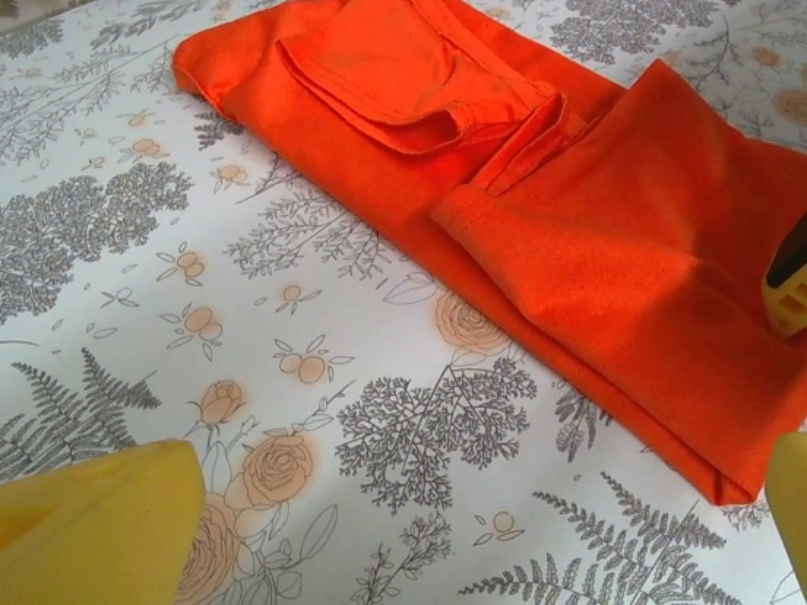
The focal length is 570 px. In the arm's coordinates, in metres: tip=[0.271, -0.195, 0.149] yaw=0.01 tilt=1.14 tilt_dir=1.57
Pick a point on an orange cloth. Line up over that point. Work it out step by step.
Orange cloth: pixel (603, 218)
Going straight down, the gripper lands at: (480, 595)
Offset right in the image ≈ 0.065 m
Offset up in the image ≈ 0.163 m
Image right, in the arm's axes = (cos(yaw), sin(yaw)) = (cos(0.01), sin(0.01)) = (1.000, 0.010)
Image up, in the arm's axes = (-sin(yaw), cos(yaw)) = (-0.010, 1.000)
Move = offset right × image right + offset up × image up = 0.065 × (1.000, 0.010) + 0.163 × (-0.010, 1.000) = (0.063, 0.164) m
Target = tip + move = (0.271, -0.195) + (0.063, 0.164) = (0.334, -0.031) m
Length of the move = √(0.063² + 0.164²) = 0.176 m
Already lined up (within 0.02 m)? 0.176 ≥ 0.02, so no
